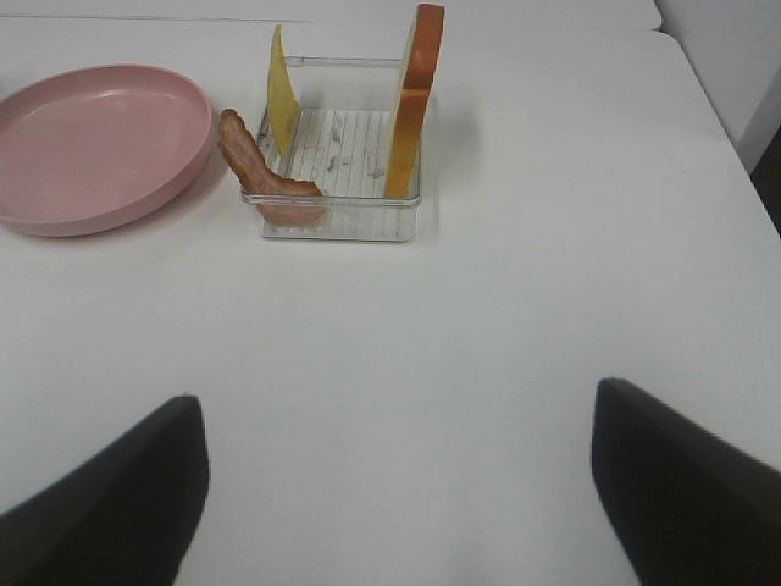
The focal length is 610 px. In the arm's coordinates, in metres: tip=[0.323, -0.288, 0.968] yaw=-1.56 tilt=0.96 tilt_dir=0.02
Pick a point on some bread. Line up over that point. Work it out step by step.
Bread: pixel (413, 105)
Spot straight below the gripper: below the picture
Gap right in the picture ≈ 0.019 m
Gap up in the picture ≈ 0.298 m
Picture right, in the arm's axes = (cos(yaw), sin(yaw)) = (cos(-1.56), sin(-1.56)) = (0.011, -1.000)
Picture up, in the arm's axes = (-sin(yaw), cos(yaw)) = (1.000, 0.011)
Move = gap right × picture right + gap up × picture up = 0.019 × (0.011, -1.000) + 0.298 × (1.000, 0.011) = (0.298, -0.016) m
Goal = tip + move = (0.323, -0.288) + (0.298, -0.016) = (0.621, -0.304) m
Distance to move = √(0.298² + (-0.016)²) = 0.298 m
Lined up before moving (within 0.02 m)? 0.298 ≥ 0.02, so no
